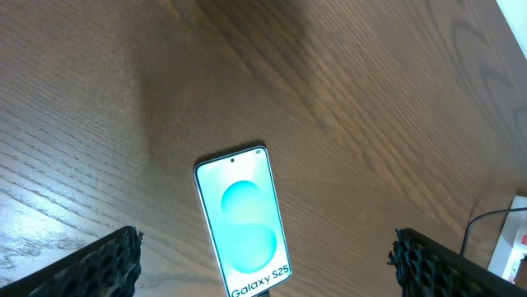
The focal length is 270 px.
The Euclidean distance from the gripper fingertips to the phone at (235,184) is six inches.
